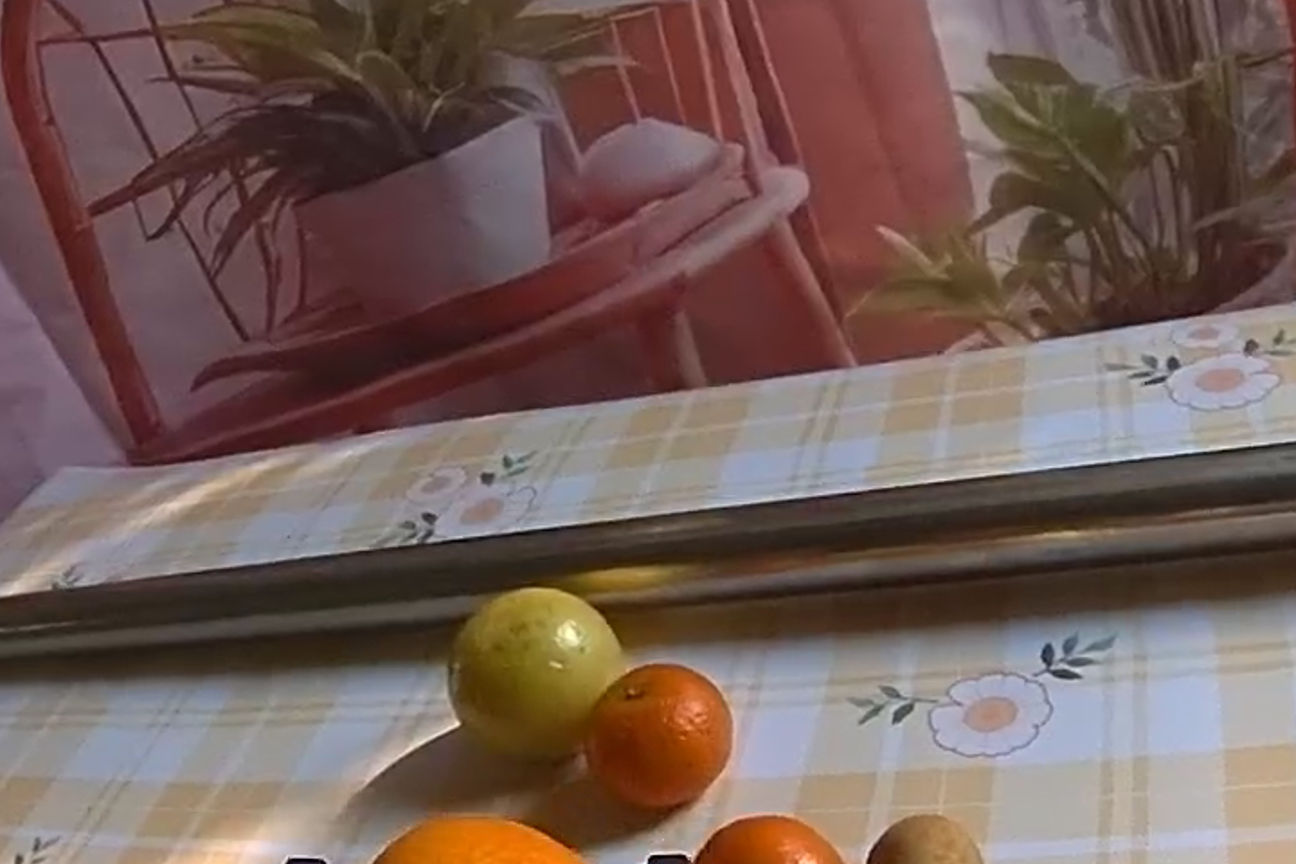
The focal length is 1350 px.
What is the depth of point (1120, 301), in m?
0.85
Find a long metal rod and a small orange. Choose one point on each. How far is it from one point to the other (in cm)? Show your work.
Long metal rod: at (834, 537), depth ≈ 36.5 cm
Small orange: at (663, 724), depth ≈ 32.7 cm
Difference across the image ≈ 7.1 cm
Depth difference = 36.5 - 32.7 = 3.8 cm
Straight-line distance = sqrt(difference across the image^2 + depth difference^2) = sqrt(7.1^2 + 3.8^2) = 8.1 cm
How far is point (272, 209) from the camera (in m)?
0.71
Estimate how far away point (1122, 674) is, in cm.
31.0
